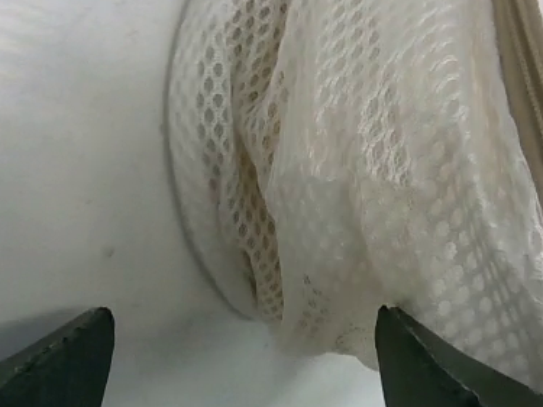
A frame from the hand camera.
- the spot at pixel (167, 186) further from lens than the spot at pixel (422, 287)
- Yep
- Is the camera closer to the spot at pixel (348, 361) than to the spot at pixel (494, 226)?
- Nope
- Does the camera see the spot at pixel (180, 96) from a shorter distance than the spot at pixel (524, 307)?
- Nope
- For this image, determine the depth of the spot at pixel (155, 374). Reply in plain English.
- Estimated at 178 millimetres.
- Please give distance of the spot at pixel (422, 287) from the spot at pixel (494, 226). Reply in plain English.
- That's roughly 21 millimetres.
